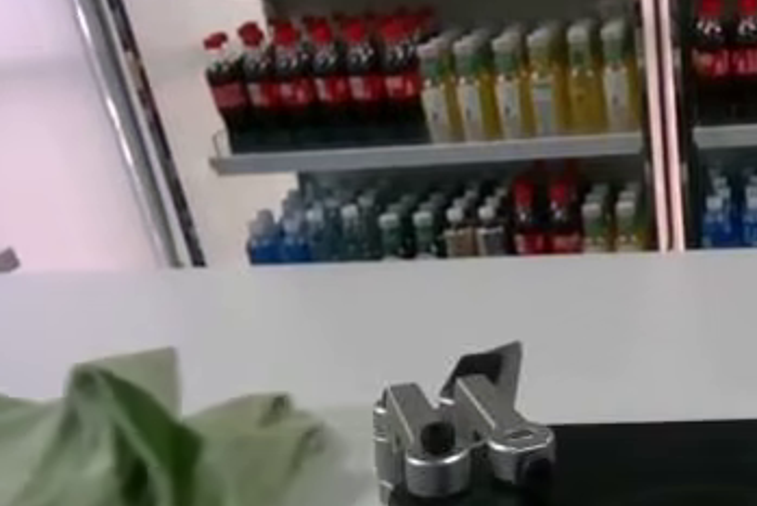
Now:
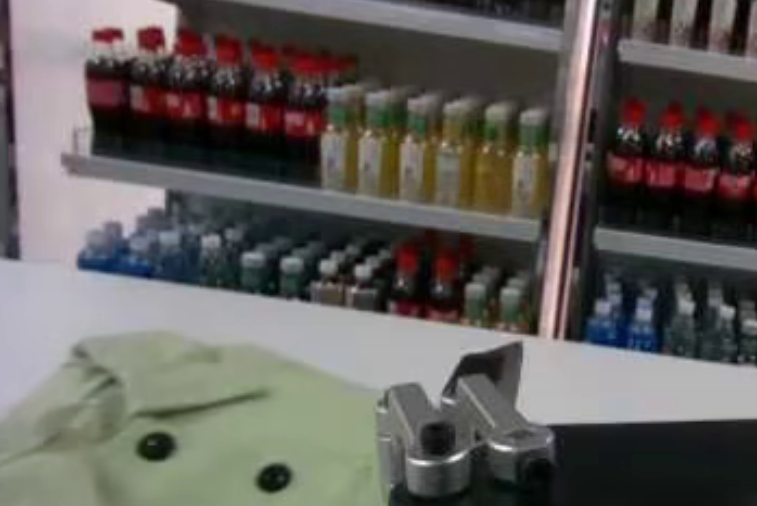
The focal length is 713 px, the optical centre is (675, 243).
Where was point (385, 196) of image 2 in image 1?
[491, 138]
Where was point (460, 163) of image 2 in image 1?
[554, 92]
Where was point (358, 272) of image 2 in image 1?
[482, 214]
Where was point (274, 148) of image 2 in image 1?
[382, 114]
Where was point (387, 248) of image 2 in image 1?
[501, 186]
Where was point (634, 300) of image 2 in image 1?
[743, 191]
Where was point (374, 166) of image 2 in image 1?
[475, 111]
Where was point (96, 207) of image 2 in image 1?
[248, 199]
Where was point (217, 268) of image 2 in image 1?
[360, 234]
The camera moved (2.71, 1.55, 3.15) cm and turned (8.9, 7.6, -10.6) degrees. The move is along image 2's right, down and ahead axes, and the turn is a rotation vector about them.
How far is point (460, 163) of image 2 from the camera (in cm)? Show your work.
Same point in image 1: (554, 92)
Lens distortion: small
Without the rotation = (554, 92) rotated by (-8.9, -7.6, 10.6) degrees = (479, 173)
Shift in x = 479 - 460 = 19 px
Pixels from centre = 479 - 675 = -196 px
Depth = (focal length * move right - pixels from centre * move ahead) / shift = (713 * 2.71 - (-196) * 3.15) / 19 = (1932.23 - (-617.4)) / 19 = 2549.63 / 19 = 134.2 cm
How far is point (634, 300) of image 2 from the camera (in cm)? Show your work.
Same point in image 1: (743, 191)
Lens distortion: small
Without the rotation = (743, 191) rotated by (-8.9, -7.6, 10.6) degrees = (647, 306)
Shift in x = 647 - 634 = 13 px
Pixels from centre = 647 - 675 = -28 px
Depth = (focal length * move right - pixels from centre * move ahead) / shift = (713 * 2.71 - (-28) * 3.15) / 13 = (1932.23 - (-88.2)) / 13 = 2020.43 / 13 = 155.4 cm
